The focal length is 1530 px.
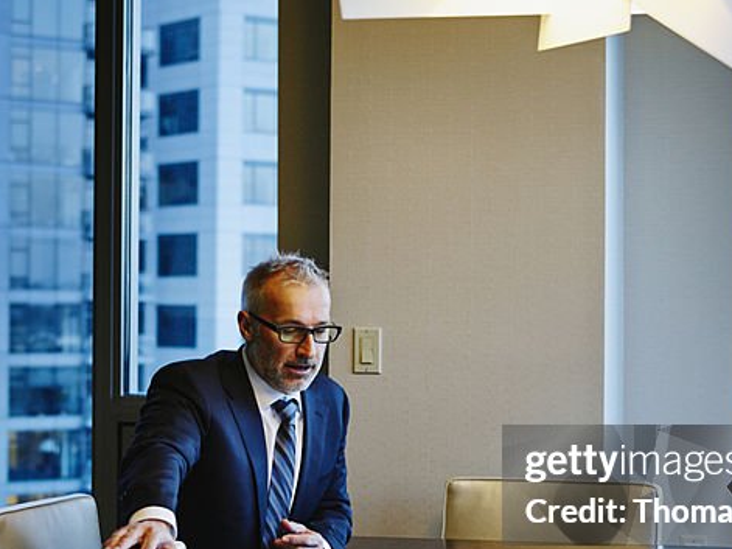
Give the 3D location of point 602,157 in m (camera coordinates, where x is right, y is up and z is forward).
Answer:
(0.61, 0.30, 3.97)

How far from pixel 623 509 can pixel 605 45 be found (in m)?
1.21

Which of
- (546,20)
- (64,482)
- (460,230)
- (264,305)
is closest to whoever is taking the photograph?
(546,20)

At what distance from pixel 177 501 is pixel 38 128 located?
2137 millimetres

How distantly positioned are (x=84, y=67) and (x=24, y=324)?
2.71 ft

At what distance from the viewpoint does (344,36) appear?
4.11m

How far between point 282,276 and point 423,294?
103 centimetres

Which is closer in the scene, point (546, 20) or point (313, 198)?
point (546, 20)

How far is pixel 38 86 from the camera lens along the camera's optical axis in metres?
4.82

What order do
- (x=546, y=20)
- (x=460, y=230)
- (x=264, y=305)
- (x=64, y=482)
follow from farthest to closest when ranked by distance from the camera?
(x=64, y=482), (x=460, y=230), (x=264, y=305), (x=546, y=20)

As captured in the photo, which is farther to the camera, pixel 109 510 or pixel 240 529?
pixel 109 510

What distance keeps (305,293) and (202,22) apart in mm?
1838

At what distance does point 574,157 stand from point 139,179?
1453mm

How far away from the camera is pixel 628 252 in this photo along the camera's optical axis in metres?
4.35

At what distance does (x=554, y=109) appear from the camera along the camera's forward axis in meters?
3.99

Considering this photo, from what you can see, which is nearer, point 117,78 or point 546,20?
point 546,20

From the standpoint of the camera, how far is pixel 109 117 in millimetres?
4693

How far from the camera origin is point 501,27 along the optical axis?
4029 mm

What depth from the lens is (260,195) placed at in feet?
15.1

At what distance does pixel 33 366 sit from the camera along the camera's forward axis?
4.78m

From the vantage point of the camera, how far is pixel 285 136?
4.48 meters

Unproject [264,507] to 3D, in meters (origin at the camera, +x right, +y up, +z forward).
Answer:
(-0.20, -0.46, 3.05)

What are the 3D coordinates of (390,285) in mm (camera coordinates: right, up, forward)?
(66, -29, 4067)
